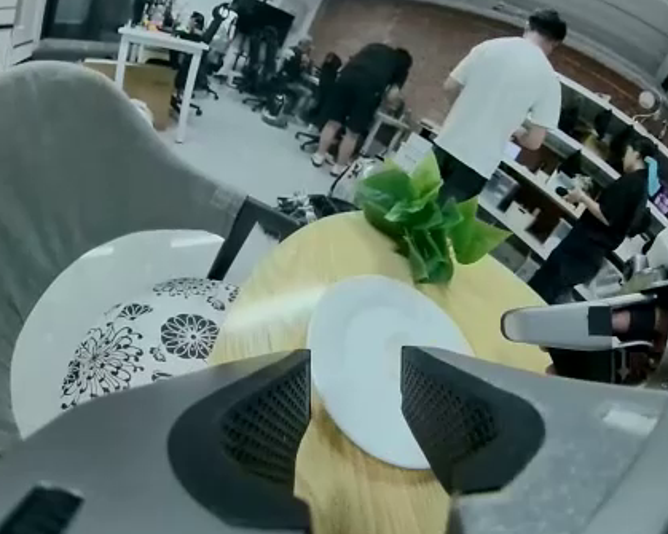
depth to pixel column 372, row 102 = 5.6 ft.
proximity winner pixel column 458, row 397 vs pixel column 327, row 117 = Pixel column 458, row 397.
pixel column 294, row 196 range from camera = 4.5 ft.
nearer item, pixel column 192, row 24 vs pixel column 158, row 316 = Pixel column 158, row 316.
pixel column 241, row 50 z distance from camera = 10.5 ft.
d(pixel column 327, row 117, pixel column 158, row 316) = 7.1 ft.
dist pixel column 192, row 24 to pixel column 458, row 397 = 12.7 ft.
est. distance pixel column 372, row 102 to pixel column 294, row 196 = 3.8 ft.
